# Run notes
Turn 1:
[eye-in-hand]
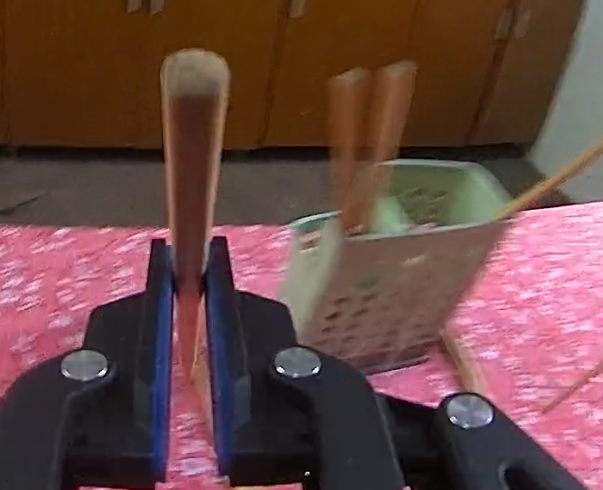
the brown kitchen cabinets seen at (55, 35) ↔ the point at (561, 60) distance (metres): 1.74
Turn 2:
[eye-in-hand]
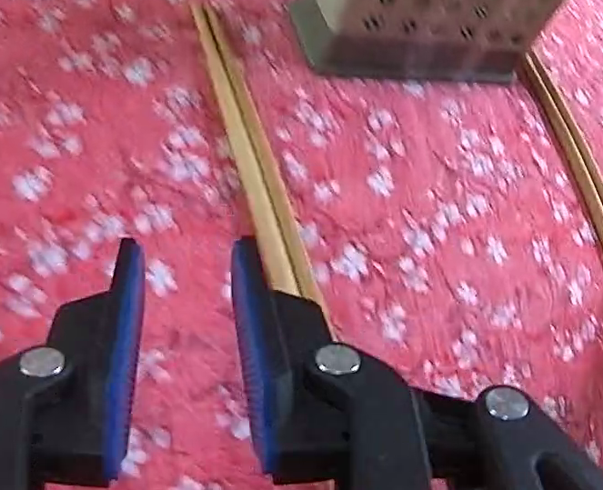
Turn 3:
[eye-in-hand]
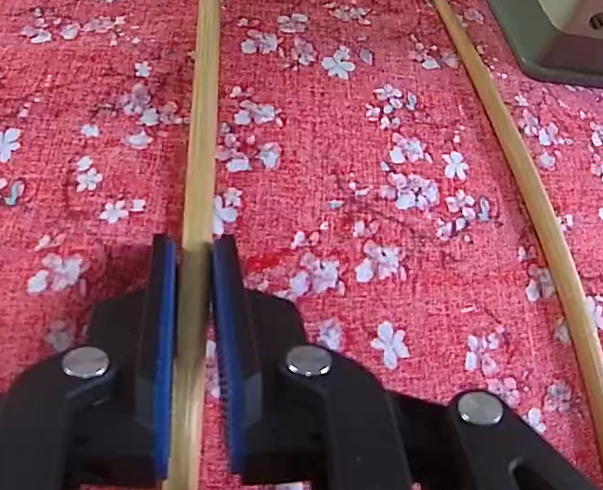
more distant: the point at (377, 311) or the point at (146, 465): point at (377, 311)
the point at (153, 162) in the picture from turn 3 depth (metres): 0.14
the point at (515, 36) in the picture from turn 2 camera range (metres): 0.26
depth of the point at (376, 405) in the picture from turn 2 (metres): 0.08
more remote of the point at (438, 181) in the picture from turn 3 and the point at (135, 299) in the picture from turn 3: point at (438, 181) in the picture from turn 3
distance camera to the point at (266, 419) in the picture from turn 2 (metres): 0.08
